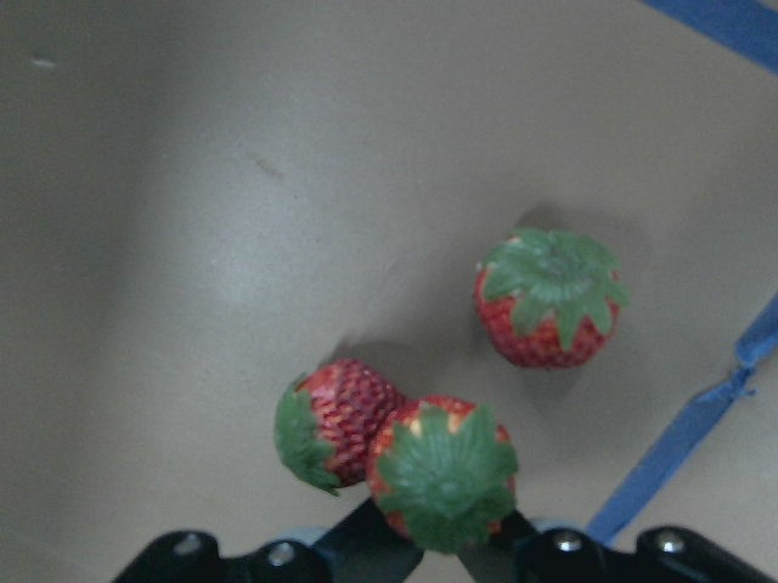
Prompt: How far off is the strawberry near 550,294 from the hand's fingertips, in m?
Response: 0.078 m

